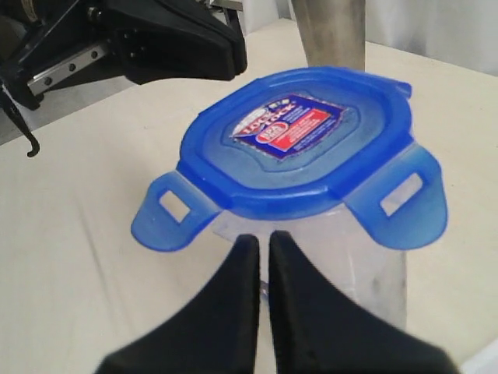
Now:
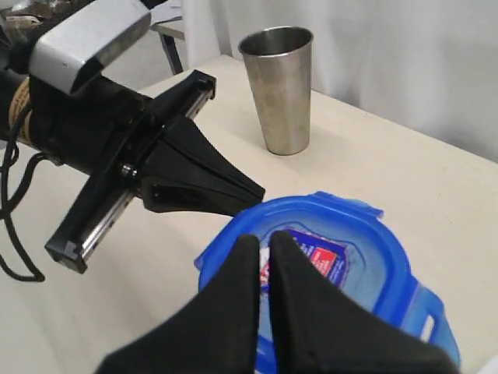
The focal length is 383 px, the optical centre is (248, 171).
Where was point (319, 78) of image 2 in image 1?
[379, 29]
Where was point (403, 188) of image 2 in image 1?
[465, 131]
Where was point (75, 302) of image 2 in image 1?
[123, 234]
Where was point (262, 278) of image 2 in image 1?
[249, 136]
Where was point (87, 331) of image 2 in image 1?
[130, 257]
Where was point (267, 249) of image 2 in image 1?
[261, 116]
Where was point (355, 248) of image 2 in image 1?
[356, 110]
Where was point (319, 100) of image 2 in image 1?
[377, 50]
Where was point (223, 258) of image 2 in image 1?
[215, 124]
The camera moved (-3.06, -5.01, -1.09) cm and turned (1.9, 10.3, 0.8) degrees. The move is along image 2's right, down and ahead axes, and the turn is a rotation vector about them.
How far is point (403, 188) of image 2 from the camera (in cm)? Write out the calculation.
In image 1: (465, 131)
Lens distortion: small
With the camera's turn undone = (465, 131) rotated by (-1.9, -10.3, -0.8) degrees = (381, 144)
Parallax in y = 144 − 188 = -44 px
Pixels from centre = 144 − 171 = -27 px
Depth = (focal length × move down − pixels from centre × move ahead) ÷ parallax = (383 × (-5.01) − (-27) × (-1.09)) ÷ (-44) = (-1918.83 − 29.43) ÷ (-44) = -1948.26 ÷ (-44) = 44.3 cm
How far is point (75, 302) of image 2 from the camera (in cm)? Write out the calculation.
In image 1: (123, 234)
Lens distortion: small
With the camera's turn undone = (123, 234) rotated by (-1.9, -10.3, -0.8) degrees = (41, 255)
Parallax in y = 255 − 302 = -47 px
Pixels from centre = 255 − 171 = 84 px
Depth = (focal length × move down − pixels from centre × move ahead) ÷ parallax = (383 × (-5.01) − 84 × (-1.09)) ÷ (-47) = (-1918.83 − (-91.56)) ÷ (-47) = -1827.27 ÷ (-47) = 38.9 cm
